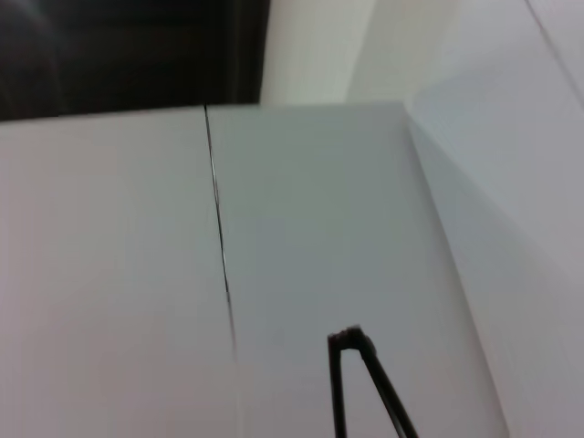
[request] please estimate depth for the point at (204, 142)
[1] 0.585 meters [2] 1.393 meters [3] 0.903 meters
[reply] 3
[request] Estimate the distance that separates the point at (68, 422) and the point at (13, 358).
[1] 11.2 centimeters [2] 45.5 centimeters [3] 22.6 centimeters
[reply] 1
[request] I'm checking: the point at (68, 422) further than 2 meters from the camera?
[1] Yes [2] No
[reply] 2
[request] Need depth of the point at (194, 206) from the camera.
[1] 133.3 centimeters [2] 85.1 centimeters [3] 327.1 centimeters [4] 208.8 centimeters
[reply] 2
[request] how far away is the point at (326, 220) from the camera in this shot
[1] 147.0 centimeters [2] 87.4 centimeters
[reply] 2
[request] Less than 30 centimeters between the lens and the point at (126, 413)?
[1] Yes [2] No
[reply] 2
